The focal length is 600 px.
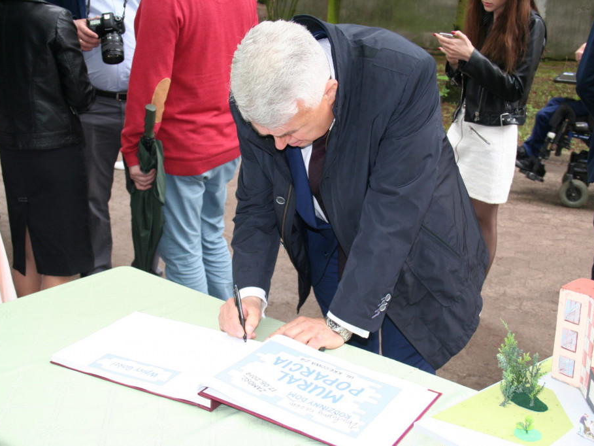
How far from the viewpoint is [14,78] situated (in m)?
2.48

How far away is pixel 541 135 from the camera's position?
17.2 feet

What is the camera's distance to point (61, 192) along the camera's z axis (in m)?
2.65

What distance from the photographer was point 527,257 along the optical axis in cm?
422

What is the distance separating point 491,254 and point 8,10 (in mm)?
2594

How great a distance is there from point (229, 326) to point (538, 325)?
2304 mm

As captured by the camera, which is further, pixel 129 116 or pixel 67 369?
pixel 129 116

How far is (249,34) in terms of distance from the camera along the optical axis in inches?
52.2

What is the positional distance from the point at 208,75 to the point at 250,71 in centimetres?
136

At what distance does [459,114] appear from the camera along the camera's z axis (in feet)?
10.5

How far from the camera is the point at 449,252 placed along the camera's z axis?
64.4 inches

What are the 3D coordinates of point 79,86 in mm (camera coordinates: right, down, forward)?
(-928, -581, 2552)

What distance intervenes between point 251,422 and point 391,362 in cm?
40

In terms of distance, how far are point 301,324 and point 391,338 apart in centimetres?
43

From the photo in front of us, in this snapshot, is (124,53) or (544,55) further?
(544,55)

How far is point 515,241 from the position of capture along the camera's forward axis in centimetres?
450

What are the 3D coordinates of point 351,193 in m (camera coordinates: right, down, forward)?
(0.14, -0.08, 1.58)

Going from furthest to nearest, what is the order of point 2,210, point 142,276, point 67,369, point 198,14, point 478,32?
point 2,210 > point 478,32 > point 198,14 > point 142,276 > point 67,369

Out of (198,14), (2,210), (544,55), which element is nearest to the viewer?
(198,14)

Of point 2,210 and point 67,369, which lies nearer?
point 67,369

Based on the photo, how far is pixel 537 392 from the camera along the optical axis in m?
1.16

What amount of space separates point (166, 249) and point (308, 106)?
1651mm

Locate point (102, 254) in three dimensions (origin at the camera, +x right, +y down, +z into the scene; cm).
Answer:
(-106, 17, 327)
